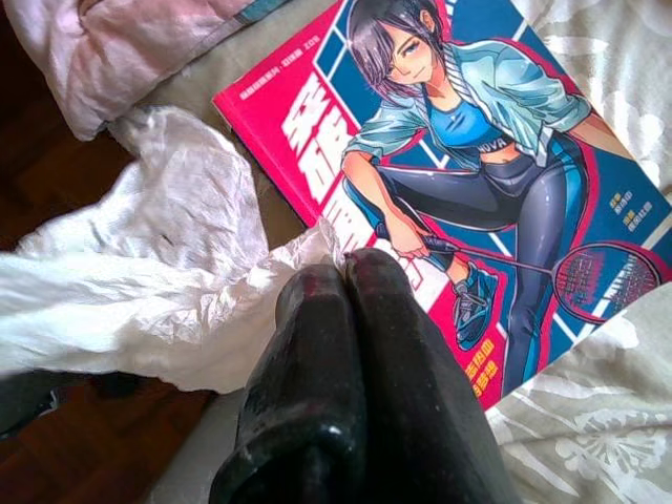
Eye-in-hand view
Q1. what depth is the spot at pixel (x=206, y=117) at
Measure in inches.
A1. approx. 8 inches

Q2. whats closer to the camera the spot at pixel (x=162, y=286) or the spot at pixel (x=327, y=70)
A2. the spot at pixel (x=162, y=286)

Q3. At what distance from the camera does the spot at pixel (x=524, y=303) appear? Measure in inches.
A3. approx. 8 inches

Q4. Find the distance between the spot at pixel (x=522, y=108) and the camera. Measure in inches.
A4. approx. 8 inches

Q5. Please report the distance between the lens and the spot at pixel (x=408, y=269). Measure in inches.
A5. approx. 8 inches

